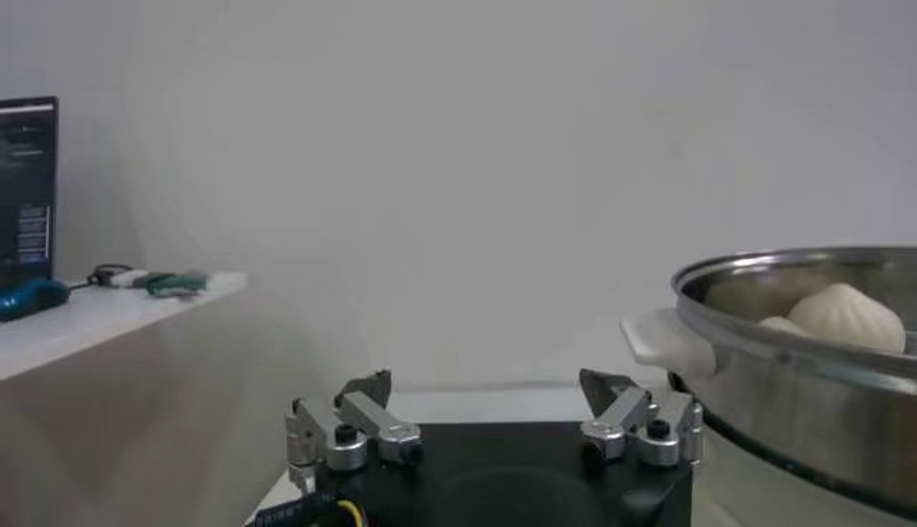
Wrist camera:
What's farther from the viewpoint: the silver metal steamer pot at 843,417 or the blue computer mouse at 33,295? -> blue computer mouse
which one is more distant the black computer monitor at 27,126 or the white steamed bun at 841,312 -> black computer monitor
